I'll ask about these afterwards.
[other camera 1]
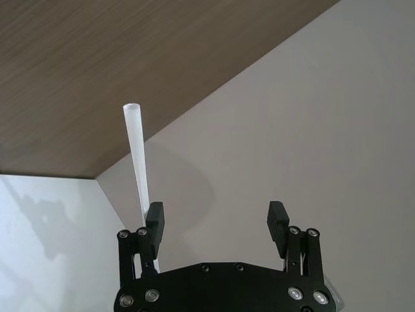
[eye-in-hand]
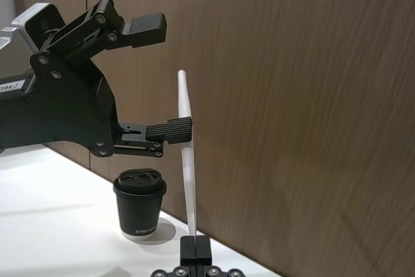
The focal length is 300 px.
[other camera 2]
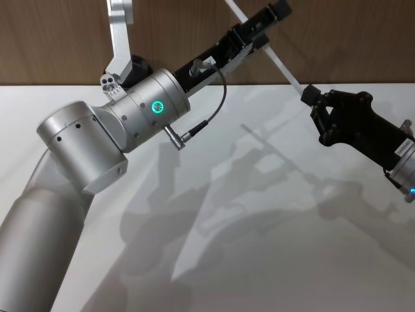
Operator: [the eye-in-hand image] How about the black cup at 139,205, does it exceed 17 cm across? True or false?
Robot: False.
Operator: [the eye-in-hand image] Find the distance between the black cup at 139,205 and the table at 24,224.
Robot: 22.1 cm.
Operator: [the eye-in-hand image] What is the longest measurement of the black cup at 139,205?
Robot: 11.3 cm.
